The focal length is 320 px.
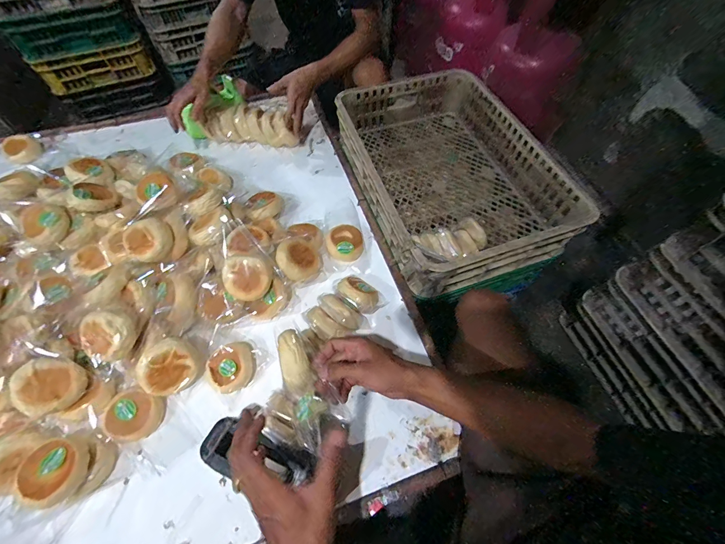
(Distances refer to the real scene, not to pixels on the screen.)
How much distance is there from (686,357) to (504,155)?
0.602 meters

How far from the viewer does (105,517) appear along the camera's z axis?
518mm

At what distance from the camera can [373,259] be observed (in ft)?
2.483

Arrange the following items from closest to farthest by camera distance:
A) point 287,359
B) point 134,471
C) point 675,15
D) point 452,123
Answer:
point 675,15 → point 287,359 → point 134,471 → point 452,123

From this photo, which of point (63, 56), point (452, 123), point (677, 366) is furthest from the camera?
point (63, 56)

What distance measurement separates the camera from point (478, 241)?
0.691m

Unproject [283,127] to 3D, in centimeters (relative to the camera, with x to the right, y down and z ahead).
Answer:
(-22.3, -40.8, 91.0)

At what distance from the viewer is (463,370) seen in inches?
23.97

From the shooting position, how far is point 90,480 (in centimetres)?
51.8

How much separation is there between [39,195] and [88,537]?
2.257 ft

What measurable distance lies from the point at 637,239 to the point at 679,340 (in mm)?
236

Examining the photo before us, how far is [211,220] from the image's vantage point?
0.713 m

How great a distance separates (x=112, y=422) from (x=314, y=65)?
0.898 m

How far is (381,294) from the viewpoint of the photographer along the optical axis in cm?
71.0

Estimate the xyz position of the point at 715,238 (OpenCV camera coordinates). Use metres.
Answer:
(0.602, -0.057, 0.548)

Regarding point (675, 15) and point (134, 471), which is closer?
point (675, 15)

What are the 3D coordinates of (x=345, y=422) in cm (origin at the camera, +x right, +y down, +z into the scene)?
(-3.0, 27.3, 58.4)

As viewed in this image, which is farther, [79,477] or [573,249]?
[573,249]

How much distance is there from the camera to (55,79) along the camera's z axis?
118.7cm

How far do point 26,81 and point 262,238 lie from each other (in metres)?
1.258

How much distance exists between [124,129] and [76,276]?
0.542 meters

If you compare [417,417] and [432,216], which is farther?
[432,216]

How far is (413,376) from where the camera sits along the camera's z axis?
0.422 m
